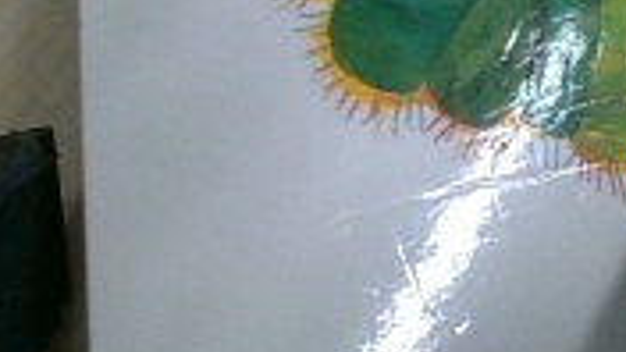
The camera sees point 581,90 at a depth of 9.9 cm.
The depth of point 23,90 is 10.7 cm.
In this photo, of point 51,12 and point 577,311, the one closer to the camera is point 577,311.
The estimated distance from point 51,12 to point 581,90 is 7.4 cm.
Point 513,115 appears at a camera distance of 9.6 cm.
